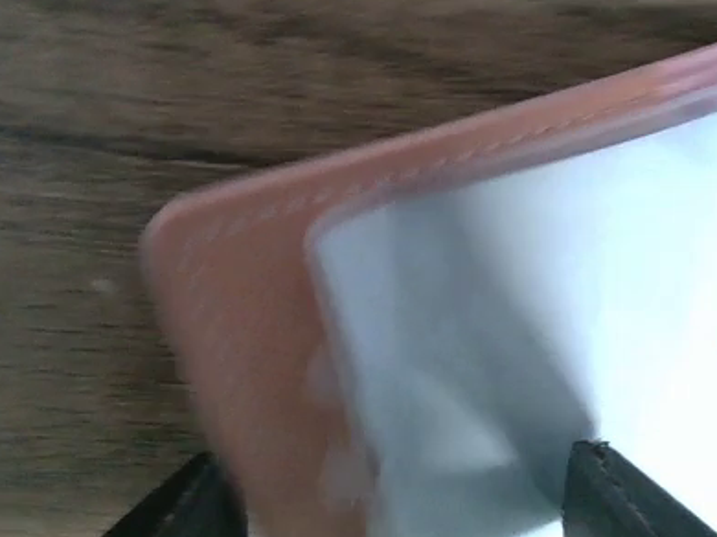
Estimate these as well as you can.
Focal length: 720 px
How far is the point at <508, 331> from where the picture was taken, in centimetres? 9.4 centimetres
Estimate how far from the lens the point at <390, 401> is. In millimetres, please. 96 millimetres
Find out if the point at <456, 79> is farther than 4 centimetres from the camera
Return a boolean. true
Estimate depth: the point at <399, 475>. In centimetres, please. 10.0 centimetres
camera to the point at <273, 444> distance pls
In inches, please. 3.9 inches
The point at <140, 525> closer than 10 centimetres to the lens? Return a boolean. true
